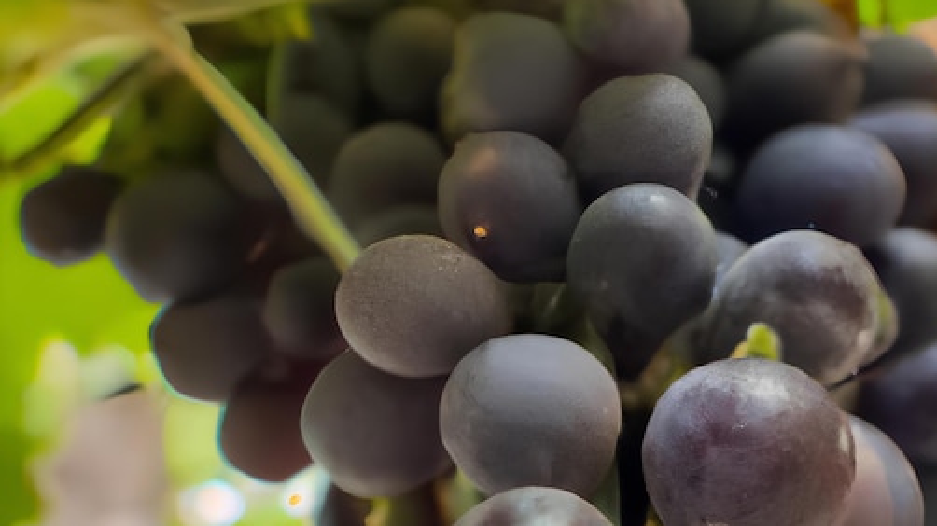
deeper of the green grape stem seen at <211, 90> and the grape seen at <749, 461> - the green grape stem
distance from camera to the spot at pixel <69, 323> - 0.209 m
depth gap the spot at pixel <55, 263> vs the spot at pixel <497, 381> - 0.057 m
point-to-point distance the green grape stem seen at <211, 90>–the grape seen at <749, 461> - 0.084 m
